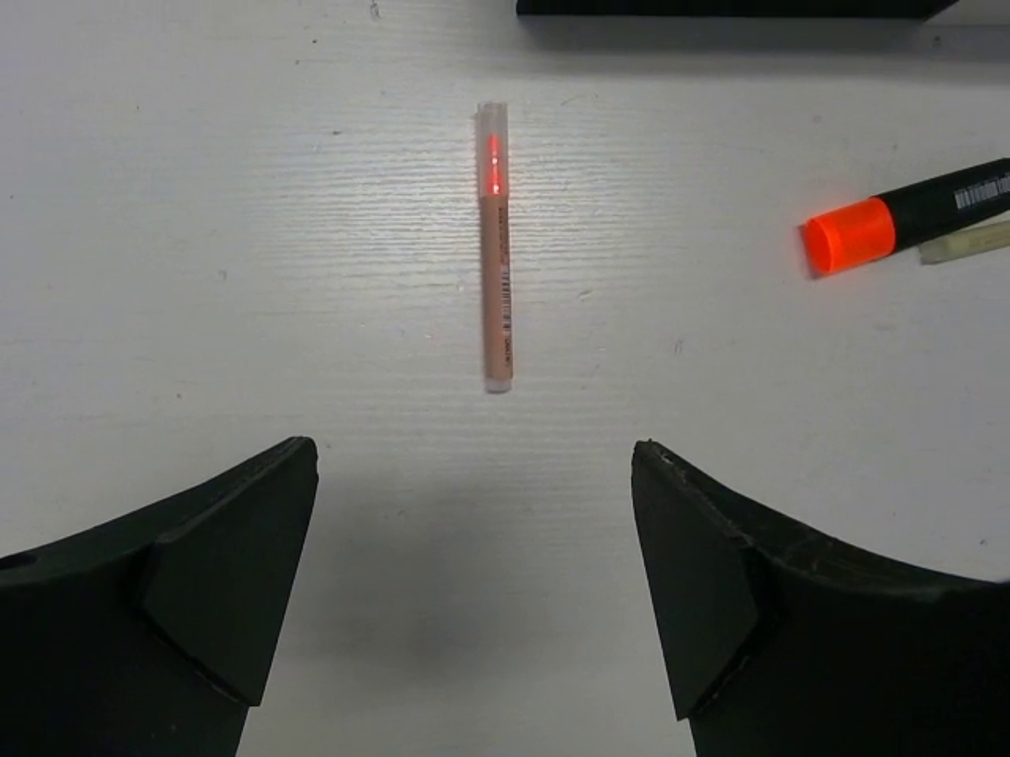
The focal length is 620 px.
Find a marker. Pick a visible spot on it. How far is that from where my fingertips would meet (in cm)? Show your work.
Where the fingertips would meet: pixel (470, 454), depth ≈ 14.9 cm
Marker: pixel (900, 220), depth ≈ 26.9 cm
Ahead = object depth - fingertip depth = 26.9 - 14.9 = 12.0 cm
Right of the fingertips ≈ 18.4 cm
Down from the fingertips ≈ -8.9 cm
Distance = √(ahead² + right² + down²) = √(12.0² + 18.4² + (-8.9)²) = 23.7 cm
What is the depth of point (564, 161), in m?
0.27
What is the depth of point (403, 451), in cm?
26.6
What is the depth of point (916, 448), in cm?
29.5
